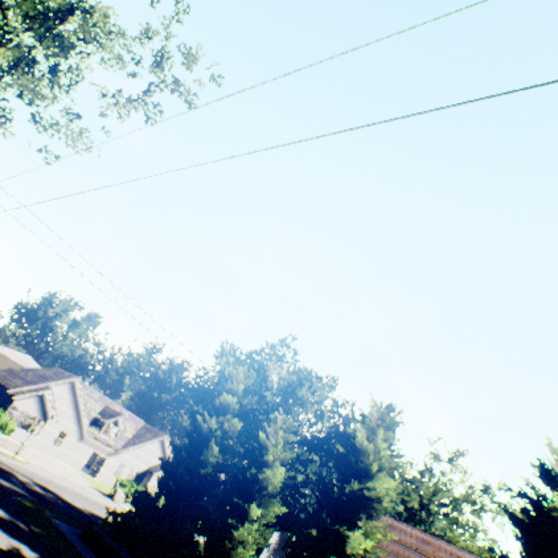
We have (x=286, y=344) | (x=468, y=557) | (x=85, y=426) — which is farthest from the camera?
(x=85, y=426)

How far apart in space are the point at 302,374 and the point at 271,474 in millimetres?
12767

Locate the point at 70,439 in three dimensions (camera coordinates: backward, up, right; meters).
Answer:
(-45.65, -17.27, -22.72)

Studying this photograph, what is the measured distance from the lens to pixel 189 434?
22876 mm

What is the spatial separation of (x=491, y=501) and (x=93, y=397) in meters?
43.6

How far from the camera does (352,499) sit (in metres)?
16.5

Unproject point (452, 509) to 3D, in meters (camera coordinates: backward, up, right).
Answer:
(-40.79, -20.85, 15.61)

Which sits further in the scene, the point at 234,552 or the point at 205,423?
the point at 205,423

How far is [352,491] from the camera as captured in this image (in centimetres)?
1635

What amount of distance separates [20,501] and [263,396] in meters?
13.2

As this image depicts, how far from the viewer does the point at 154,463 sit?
5390 centimetres

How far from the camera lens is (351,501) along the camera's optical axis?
54.4 feet

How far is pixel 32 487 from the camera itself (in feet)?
83.3

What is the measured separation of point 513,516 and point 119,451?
45698 millimetres

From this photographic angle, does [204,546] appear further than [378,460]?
Yes

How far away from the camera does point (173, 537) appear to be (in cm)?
1939

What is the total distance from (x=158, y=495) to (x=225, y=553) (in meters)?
4.19

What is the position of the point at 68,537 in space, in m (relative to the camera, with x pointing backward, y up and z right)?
(-19.48, -11.72, -9.70)

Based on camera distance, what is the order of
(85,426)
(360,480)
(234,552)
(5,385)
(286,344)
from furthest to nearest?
(85,426) > (5,385) > (286,344) > (234,552) > (360,480)

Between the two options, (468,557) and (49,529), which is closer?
(49,529)

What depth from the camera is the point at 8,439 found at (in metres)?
32.0

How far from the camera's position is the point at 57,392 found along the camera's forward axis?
44.3 meters

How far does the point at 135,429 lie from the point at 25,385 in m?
17.5
